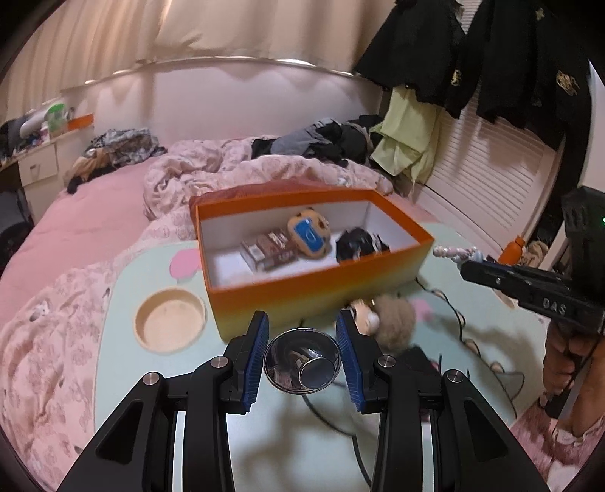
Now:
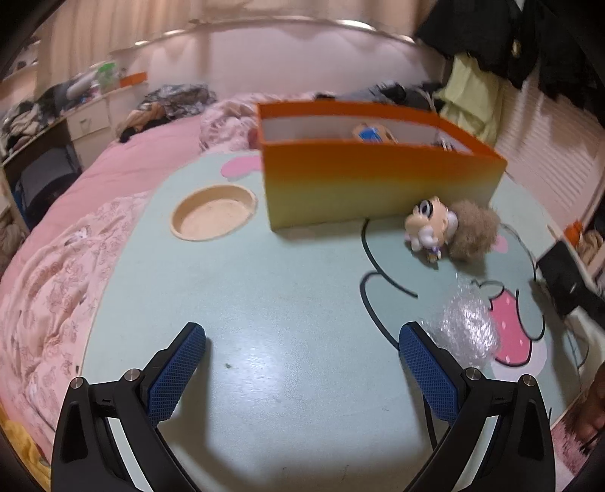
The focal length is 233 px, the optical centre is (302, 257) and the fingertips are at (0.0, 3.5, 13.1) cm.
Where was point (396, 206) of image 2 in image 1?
[327, 306]
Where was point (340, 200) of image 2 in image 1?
[278, 316]
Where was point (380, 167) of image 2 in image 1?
[310, 291]
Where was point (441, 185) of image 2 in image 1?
[368, 281]
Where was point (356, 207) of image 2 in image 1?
[291, 316]
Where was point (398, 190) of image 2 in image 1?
[327, 297]
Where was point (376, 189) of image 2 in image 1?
[308, 303]
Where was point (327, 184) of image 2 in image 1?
[265, 310]
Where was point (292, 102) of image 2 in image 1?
[229, 203]
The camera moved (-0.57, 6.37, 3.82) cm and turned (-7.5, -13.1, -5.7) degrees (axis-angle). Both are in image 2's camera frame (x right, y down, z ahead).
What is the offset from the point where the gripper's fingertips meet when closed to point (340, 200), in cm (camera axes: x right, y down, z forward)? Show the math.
Same point in image 1: (278, 316)
Lens distortion: small
Without the rotation = (278, 316) rotated by (7.5, 13.1, 5.7) degrees = (327, 284)
Shift in y = 284 - 200 = 84 px
Pixels from centre = 284 - 257 = 27 px
Depth = (focal length * move down - pixels from centre * move ahead) / shift = (233 * 6.37 - 27 * 3.82) / 84 = (1484.21 - 103.14) / 84 = 1381.07 / 84 = 16.4 cm
Right of the camera ≈ 2.8 cm
Down from the camera ≈ -4.1 cm
From the fingertips = (right, down, depth) - fingertips = (2.8, -4.1, 16.4) - (0.0, 3.5, 13.1) = (2.8, -7.6, 3.3) cm
Between the fingers? no
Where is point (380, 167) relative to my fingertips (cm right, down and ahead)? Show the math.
Same point in image 1: (310, 291)
Lens distortion: too large to triangulate
Depth by eye ≈ 14.0 cm
Right of the camera ≈ 5.2 cm
Down from the camera ≈ -6.0 cm
From the fingertips = (right, down, depth) - fingertips = (5.2, -6.0, 14.0) - (0.0, 3.5, 13.1) = (5.2, -9.5, 0.9) cm
Between the fingers? no
